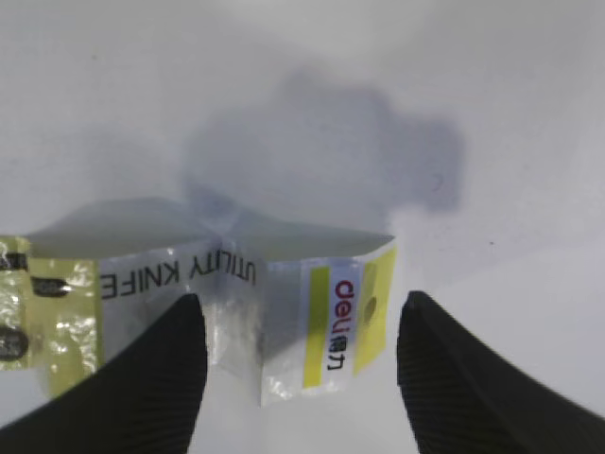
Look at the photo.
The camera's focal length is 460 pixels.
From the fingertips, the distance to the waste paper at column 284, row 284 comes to 1.2 centimeters.
